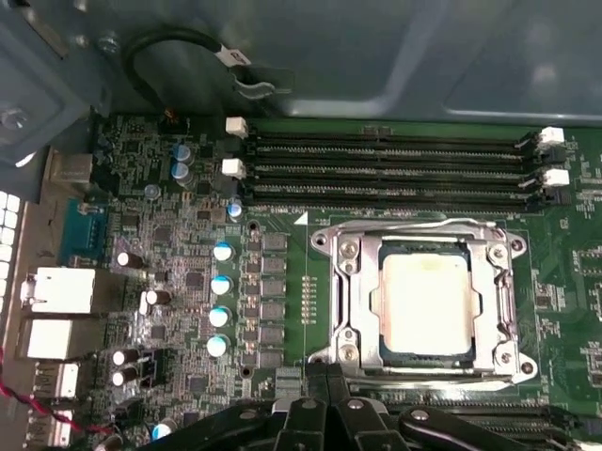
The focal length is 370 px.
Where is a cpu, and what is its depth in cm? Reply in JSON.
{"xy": [424, 300], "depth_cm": 16.4}
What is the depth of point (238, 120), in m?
0.168
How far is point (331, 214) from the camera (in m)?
0.180
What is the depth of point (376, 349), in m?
0.161
